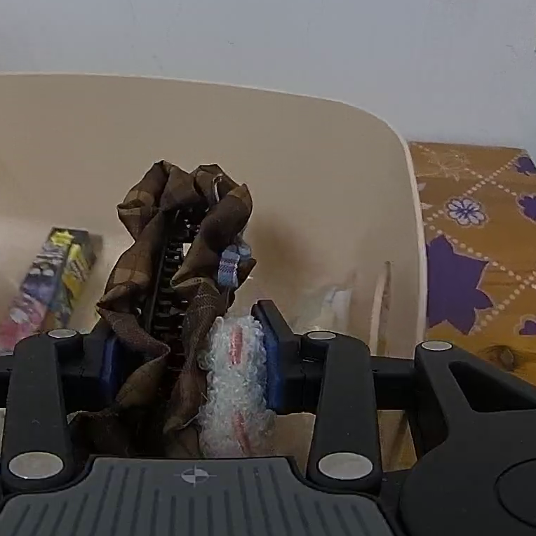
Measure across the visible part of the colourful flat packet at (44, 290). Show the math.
Physical span ≈ 3.3 cm
Opposite edges: (23, 280), (75, 306)
Span in pixels = √((75 − 23)² + (306 − 280)²) = 58 px
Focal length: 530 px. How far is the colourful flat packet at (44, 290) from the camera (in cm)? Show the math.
Distance from the camera = focal length × physical span ÷ span in pixels = 530 × 3.3 ÷ 58 = 30.2 cm
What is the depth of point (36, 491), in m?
0.053
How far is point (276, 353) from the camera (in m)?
0.102
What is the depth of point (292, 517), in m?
0.049
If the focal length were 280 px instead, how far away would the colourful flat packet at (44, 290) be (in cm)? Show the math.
Distance from the camera = focal length × physical span ÷ span in pixels = 280 × 3.3 ÷ 58 = 15.9 cm
